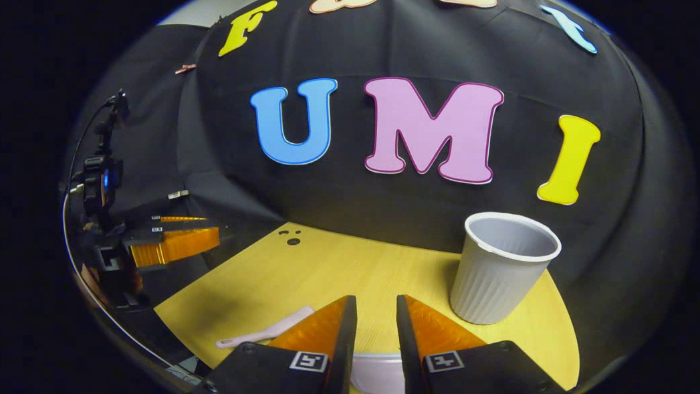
How far away from the viewer does the spot at 487,161 sit (centimeters)? Number only.
45.5
Where in the image do you see the bin, and how far from the camera (in centimeters)? It may not be in the frame, in which case answer "none".
503,265, 28.5 cm
How much distance separates the camera from the spot at 398,201 (centimeters)? Number only.
62.5
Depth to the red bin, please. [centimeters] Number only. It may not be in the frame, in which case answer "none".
none
